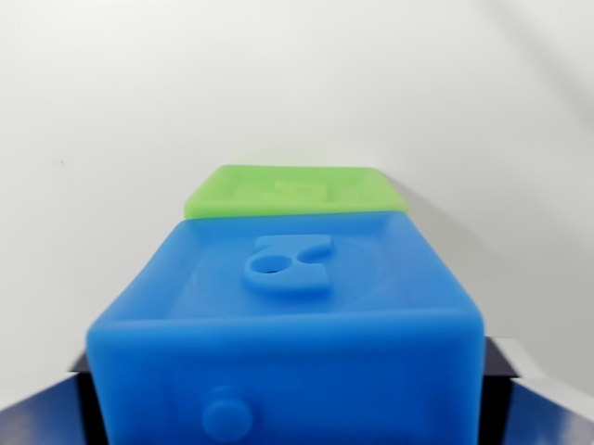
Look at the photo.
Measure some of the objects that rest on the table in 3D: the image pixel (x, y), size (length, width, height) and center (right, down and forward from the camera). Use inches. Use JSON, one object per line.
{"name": "green plastic block", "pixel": [230, 191], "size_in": [2.1, 0.2, 2.0], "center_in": [0.0, -0.4, 5.2]}

